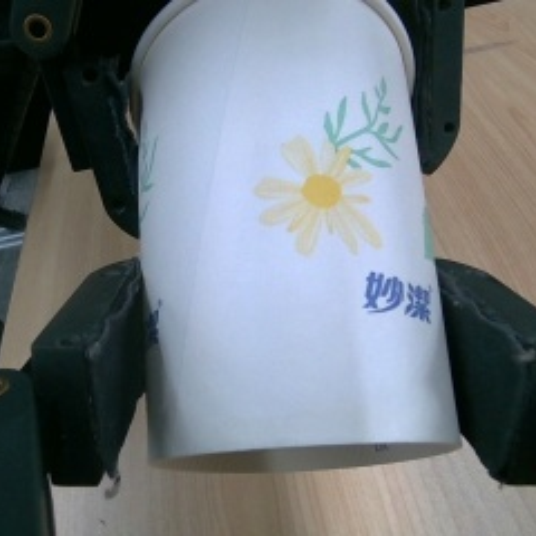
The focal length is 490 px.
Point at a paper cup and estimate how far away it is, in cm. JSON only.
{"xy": [300, 385], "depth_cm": 6.5}
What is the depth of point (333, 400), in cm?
6.4
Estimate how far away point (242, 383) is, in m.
0.066
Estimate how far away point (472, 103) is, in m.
0.350
